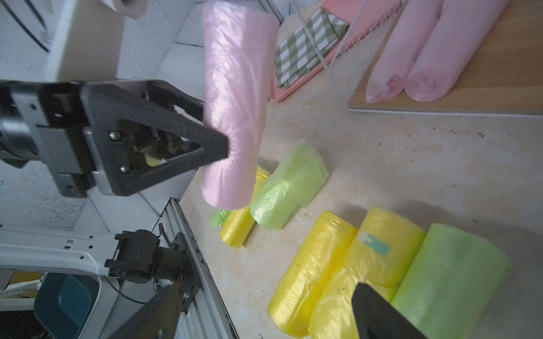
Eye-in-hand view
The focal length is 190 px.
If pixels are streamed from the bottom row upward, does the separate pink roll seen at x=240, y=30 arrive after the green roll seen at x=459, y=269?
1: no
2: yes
2: yes
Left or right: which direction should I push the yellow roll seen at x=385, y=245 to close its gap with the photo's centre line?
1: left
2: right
1: left
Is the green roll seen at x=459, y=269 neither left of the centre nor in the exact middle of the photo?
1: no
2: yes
2: yes
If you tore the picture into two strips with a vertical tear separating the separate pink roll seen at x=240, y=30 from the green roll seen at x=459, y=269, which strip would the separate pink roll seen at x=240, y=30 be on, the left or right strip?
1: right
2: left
2: left
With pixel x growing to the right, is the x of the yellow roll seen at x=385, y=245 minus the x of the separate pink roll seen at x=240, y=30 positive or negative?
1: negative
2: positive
2: positive
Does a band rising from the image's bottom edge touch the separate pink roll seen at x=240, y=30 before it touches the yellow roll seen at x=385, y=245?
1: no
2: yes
1: no
